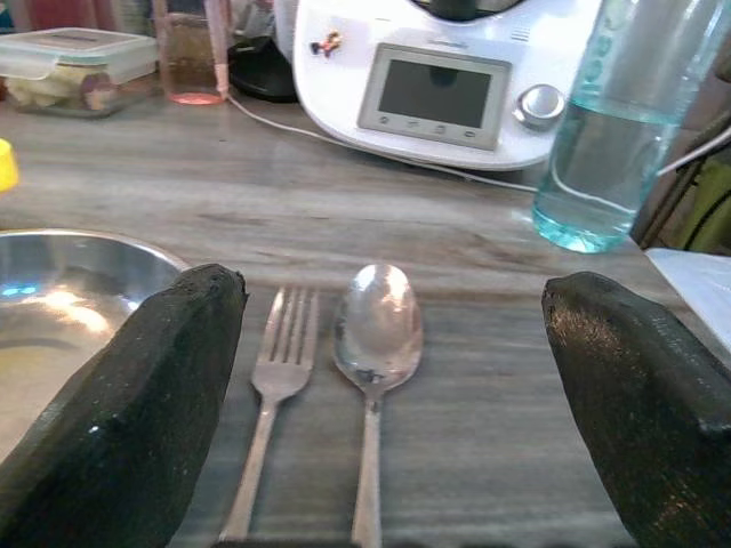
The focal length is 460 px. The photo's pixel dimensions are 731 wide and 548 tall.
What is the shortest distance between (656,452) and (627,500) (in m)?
0.012

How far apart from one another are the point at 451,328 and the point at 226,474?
126mm

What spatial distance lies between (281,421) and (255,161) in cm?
27.9

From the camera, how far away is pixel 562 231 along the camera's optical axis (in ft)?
1.084

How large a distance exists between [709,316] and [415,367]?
199mm

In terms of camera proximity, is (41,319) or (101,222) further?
(101,222)

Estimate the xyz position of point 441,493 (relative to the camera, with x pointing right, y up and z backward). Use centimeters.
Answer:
(2.7, -7.7, -15.8)

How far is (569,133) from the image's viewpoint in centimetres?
30.5

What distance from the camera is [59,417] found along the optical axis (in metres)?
0.057

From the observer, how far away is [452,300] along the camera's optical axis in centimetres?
25.5

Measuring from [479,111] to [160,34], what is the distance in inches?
14.80

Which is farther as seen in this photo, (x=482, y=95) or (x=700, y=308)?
(x=482, y=95)

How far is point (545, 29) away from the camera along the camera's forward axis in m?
0.416

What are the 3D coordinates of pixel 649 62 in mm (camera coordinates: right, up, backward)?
(169, 121, -273)

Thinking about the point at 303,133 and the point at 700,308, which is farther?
the point at 303,133

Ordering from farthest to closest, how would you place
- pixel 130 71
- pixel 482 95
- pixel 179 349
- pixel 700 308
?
pixel 130 71, pixel 482 95, pixel 700 308, pixel 179 349

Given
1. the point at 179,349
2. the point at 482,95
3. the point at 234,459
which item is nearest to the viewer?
the point at 179,349

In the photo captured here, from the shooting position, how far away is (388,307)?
8.27 inches

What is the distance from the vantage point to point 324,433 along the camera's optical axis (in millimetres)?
172

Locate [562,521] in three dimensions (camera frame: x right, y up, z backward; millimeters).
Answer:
(66, -85, -154)

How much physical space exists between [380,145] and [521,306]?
0.708ft

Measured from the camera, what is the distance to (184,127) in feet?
1.495

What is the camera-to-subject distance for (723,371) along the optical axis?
6.4 cm
